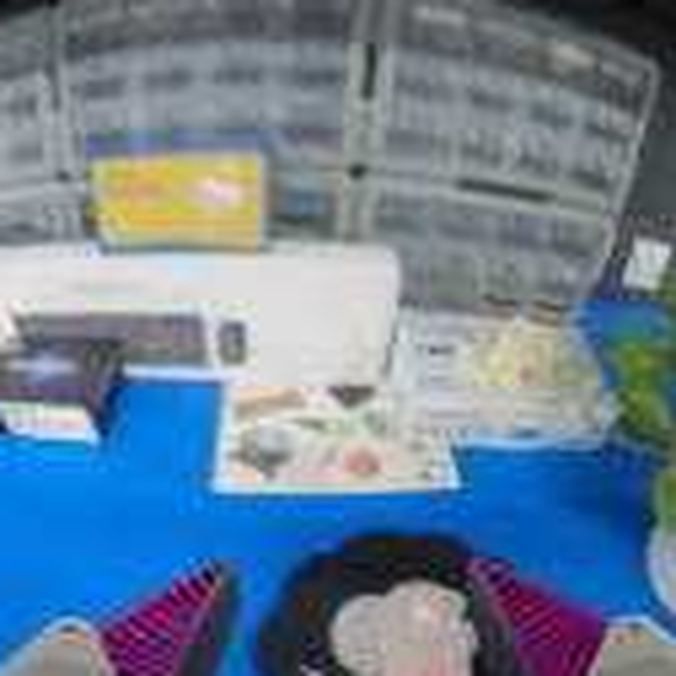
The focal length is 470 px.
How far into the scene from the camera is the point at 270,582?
306 mm

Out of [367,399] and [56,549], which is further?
[367,399]

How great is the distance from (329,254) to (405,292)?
0.122m

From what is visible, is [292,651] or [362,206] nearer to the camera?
[292,651]

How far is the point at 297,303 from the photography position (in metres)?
0.417

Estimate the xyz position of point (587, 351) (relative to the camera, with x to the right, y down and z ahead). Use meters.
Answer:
(0.267, 0.009, 0.455)

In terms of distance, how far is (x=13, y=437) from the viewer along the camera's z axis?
381mm

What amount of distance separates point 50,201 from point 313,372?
0.332 meters

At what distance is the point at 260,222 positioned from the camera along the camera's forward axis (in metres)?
0.371

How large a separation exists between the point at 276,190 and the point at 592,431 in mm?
386

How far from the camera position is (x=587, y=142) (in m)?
0.385

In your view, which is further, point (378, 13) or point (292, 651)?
point (378, 13)

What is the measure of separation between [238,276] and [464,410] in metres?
0.227

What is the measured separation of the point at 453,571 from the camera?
1.049ft

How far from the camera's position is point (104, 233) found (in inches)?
14.32

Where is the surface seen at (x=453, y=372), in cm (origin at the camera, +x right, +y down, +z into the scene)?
(10.1, 2.9, 40.4)

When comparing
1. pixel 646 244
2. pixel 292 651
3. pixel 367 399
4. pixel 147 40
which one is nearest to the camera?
pixel 292 651

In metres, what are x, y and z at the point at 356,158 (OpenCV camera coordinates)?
(0.016, -0.163, 0.403)

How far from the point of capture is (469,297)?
19.80 inches

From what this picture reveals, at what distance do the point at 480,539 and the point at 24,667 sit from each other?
13.85 inches

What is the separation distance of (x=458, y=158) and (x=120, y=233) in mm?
307

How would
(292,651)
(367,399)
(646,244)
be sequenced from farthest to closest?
(646,244) → (367,399) → (292,651)

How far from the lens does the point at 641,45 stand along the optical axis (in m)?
0.421
